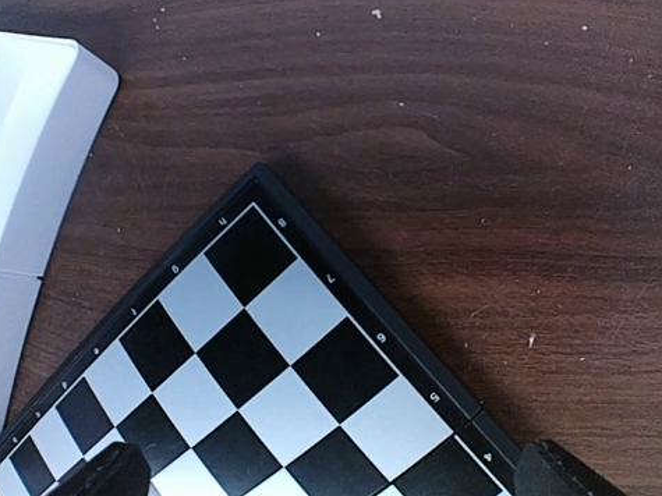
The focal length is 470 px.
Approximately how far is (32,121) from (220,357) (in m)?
0.217

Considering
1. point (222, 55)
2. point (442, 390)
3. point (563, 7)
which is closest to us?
point (442, 390)

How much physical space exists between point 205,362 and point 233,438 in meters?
0.035

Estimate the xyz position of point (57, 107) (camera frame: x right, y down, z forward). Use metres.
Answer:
(-0.148, -0.074, 0.218)

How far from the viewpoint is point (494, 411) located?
7.22 inches

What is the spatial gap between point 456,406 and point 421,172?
100 mm

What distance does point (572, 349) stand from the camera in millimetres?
179

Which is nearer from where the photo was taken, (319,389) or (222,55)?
(319,389)

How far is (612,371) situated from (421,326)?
8.7 centimetres

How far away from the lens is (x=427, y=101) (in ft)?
0.684

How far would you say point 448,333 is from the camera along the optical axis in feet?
0.633

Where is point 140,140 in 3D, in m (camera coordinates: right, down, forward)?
(-0.107, -0.060, 0.245)

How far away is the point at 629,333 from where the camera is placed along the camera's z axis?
0.173 meters

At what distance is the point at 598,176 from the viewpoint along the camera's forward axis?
18.5cm

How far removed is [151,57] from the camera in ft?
0.829

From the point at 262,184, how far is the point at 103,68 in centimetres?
13.0

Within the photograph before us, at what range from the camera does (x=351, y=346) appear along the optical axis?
0.186m

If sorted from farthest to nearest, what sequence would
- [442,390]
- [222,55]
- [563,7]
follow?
[222,55] > [563,7] > [442,390]

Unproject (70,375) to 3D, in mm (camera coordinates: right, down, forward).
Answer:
(-136, 68, 217)

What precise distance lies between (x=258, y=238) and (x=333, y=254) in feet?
0.112

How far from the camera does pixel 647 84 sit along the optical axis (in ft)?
0.599

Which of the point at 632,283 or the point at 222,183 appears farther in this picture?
the point at 222,183

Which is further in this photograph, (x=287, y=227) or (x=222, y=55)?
(x=222, y=55)
